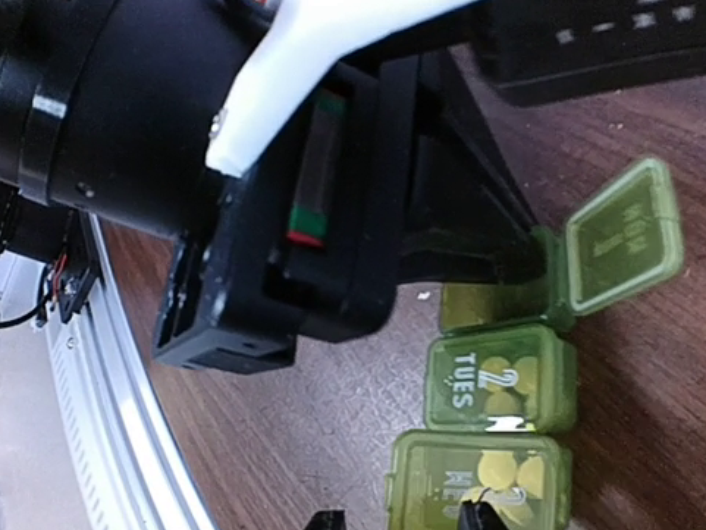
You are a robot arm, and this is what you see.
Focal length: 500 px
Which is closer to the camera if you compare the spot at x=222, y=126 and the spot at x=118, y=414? The spot at x=222, y=126.
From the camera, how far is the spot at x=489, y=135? 12cm.
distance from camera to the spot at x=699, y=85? 13cm.
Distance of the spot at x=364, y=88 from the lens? 9cm.
